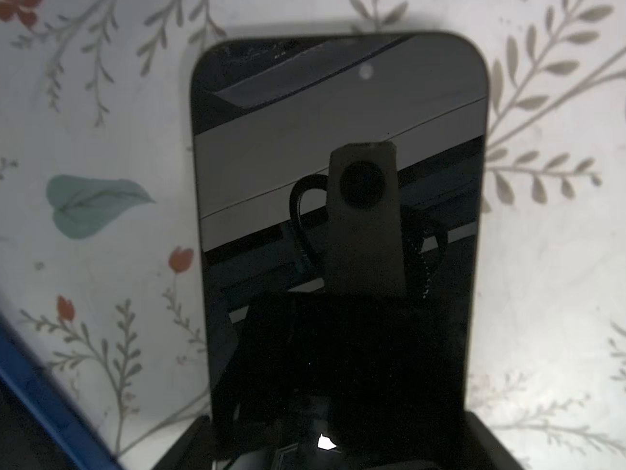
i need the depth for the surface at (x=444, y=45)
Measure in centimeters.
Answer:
around 8.1cm
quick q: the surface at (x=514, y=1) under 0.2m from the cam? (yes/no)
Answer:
yes
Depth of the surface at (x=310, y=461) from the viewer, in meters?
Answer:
around 0.093m
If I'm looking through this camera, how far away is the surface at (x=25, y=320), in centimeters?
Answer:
around 10.9cm
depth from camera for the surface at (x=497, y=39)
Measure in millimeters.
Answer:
around 80mm
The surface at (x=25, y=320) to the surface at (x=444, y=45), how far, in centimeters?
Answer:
around 14.6cm
